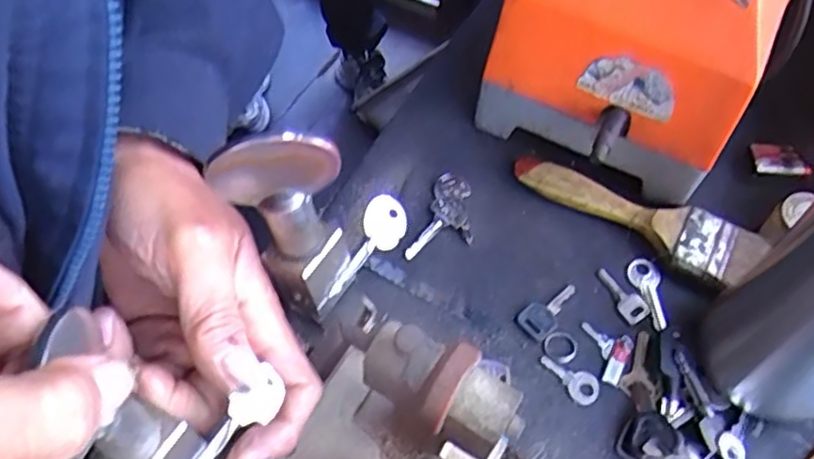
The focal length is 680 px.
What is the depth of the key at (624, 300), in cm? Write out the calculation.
Edge pixels: (599, 269), (642, 320)
Physical size ~ 4.4 cm
Size in the image = sqrt((642 - 599)**2 + (320 - 269)**2) = 67 px
Distance from the camera = focal length * physical size / size in the image = 680 * 4.4 / 67 = 44.7 cm
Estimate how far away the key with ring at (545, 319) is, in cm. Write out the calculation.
Edge pixels: (566, 285), (566, 363)
Physical size ~ 4.9 cm
Size in the image = 363 - 285 = 78 px
Distance from the camera = focal length * physical size / size in the image = 680 * 4.9 / 78 = 42.7 cm
